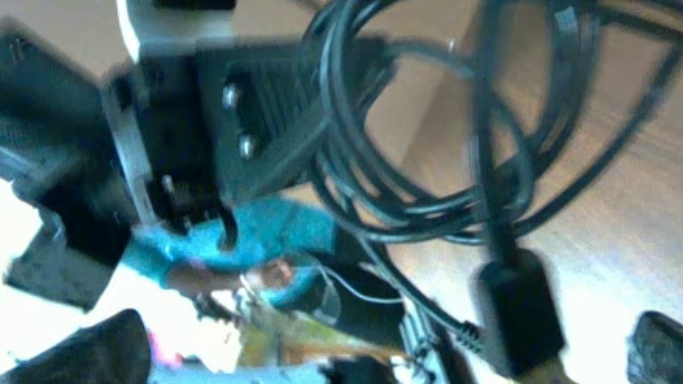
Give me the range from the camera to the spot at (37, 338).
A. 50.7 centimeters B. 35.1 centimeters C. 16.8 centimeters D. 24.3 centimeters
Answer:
B.
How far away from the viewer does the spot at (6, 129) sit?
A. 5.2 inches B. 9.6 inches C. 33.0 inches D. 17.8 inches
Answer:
B.
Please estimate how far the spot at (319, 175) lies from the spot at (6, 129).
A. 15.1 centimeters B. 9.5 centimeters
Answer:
A.
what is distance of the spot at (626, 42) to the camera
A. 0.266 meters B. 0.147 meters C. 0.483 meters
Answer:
C.
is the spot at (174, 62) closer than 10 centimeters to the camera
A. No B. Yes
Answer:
A.
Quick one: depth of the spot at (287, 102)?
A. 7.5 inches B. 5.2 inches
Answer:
A.
